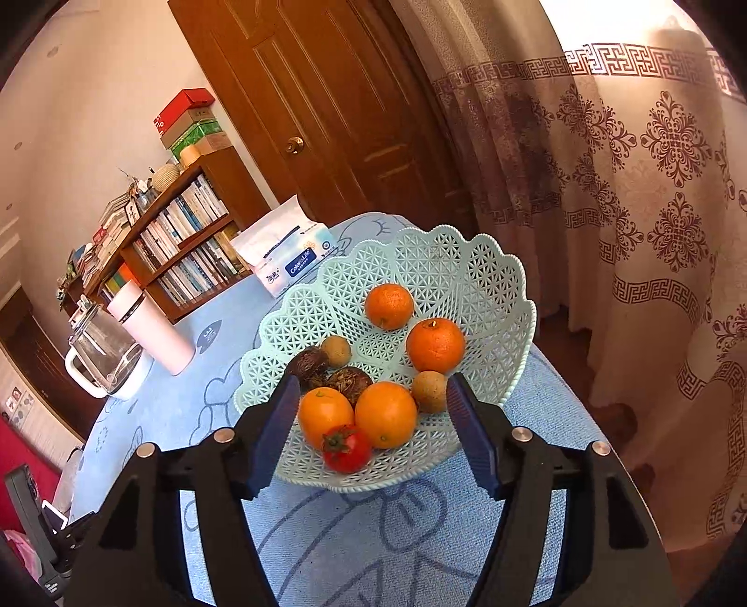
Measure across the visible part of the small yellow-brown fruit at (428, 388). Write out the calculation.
Actual span ≈ 2.6 cm
Opposite edges: (428, 413), (429, 370)
Span in pixels = sqrt((429 - 428)^2 + (413 - 370)^2) = 43 px
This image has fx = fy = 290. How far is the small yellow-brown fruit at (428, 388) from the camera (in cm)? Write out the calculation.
Distance = focal length * actual span / span in pixels = 290 * 2.6 / 43 = 17.5 cm
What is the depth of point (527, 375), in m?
0.162
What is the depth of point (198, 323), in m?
0.486
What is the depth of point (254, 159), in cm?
105.4
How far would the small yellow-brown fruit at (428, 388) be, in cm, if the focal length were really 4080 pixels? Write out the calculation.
Distance = focal length * actual span / span in pixels = 4080 * 2.6 / 43 = 246.7 cm
